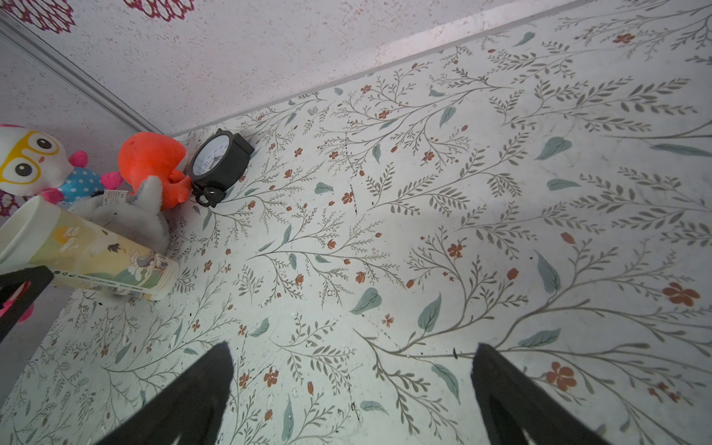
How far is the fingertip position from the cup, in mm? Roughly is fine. From the fingertips, the distance to the cup comes to 374 millimeters.
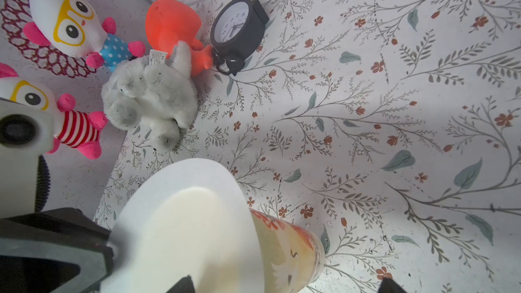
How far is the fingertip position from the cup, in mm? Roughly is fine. From the fingertips, the distance to the cup comes to 62 millimeters.
